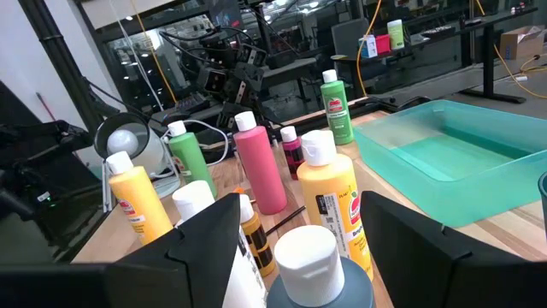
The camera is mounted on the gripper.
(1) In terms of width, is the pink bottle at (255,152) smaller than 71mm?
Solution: Yes.
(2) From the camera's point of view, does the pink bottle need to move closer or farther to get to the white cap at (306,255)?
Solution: Closer.
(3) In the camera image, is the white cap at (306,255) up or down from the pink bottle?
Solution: Down.
